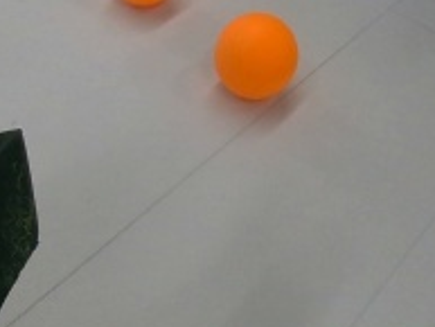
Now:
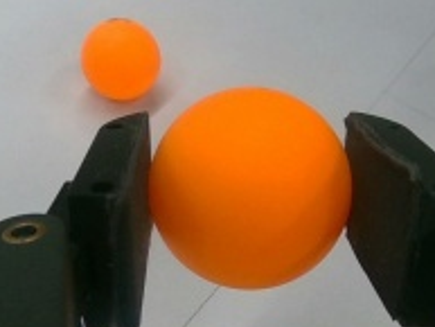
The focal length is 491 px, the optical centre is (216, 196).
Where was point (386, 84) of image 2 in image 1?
[392, 4]
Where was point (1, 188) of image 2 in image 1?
[31, 73]
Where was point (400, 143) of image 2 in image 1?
on the gripper
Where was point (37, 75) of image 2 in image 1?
out of view
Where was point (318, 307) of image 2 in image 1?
[311, 175]
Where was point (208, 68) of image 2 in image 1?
out of view
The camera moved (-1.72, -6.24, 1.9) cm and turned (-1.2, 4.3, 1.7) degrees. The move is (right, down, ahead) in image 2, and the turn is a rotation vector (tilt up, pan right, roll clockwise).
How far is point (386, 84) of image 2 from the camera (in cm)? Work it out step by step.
In image 1: (392, 4)
Lens distortion: small
With the camera's turn undone = (392, 4) rotated by (1.2, -4.3, -1.7) degrees = (347, -8)
Shift in y = -8 − 84 = -92 px
Pixels from centre = -8 − 196 = -204 px
Depth = (focal length × move down − pixels from centre × move ahead) / shift = (491 × (-6.24) − (-204) × 1.9) / (-92) = (-3063.84 − (-387.6)) / (-92) = -2676.24 / (-92) = 29.1 cm
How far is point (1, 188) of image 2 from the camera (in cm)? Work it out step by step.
In image 1: (31, 73)
Lens distortion: small
With the camera's turn undone = (31, 73) rotated by (1.2, -4.3, -1.7) degrees = (-17, 64)
Shift in y = 64 − 188 = -124 px
Pixels from centre = 64 − 196 = -132 px
Depth = (focal length × move down − pixels from centre × move ahead) / shift = (491 × (-6.24) − (-132) × 1.9) / (-124) = (-3063.84 − (-250.8)) / (-124) = -2813.04 / (-124) = 22.7 cm
